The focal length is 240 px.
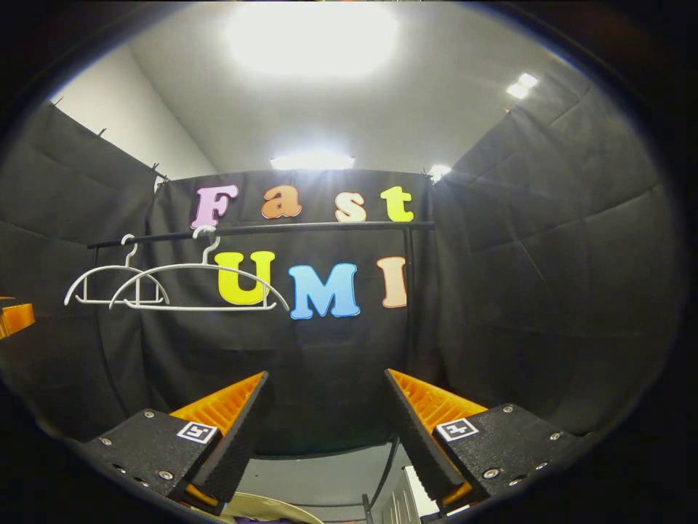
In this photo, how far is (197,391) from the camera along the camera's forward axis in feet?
2.664

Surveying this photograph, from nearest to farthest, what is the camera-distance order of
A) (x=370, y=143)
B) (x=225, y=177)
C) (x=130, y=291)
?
(x=130, y=291), (x=225, y=177), (x=370, y=143)

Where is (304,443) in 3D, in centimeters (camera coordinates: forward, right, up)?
(86.7, -20.6, -109.7)

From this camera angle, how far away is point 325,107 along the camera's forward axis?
185.1cm

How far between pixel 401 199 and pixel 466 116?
1749mm

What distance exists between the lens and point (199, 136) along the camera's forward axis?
194.9 cm

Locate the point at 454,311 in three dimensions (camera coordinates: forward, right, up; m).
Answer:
(0.936, 0.466, -0.243)

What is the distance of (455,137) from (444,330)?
101.40 inches

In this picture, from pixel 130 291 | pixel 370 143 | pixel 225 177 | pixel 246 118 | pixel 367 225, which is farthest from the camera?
pixel 370 143

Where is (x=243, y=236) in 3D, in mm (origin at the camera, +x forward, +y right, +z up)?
(1141, -556, 154)

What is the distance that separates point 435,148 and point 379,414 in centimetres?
315.2

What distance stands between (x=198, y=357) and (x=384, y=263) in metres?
1.078

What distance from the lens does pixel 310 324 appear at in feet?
3.414

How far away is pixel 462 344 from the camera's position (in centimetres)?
85.4

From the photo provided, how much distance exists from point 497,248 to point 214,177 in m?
1.536

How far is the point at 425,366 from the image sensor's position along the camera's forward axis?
98.2 cm

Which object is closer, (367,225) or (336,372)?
(367,225)

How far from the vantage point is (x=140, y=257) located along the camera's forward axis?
2.964 feet

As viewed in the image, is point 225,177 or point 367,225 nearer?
point 367,225

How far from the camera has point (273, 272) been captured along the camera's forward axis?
1109 mm

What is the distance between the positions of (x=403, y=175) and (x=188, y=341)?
1.623 m

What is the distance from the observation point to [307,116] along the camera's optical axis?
6.496 ft

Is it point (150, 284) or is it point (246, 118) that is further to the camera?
point (246, 118)
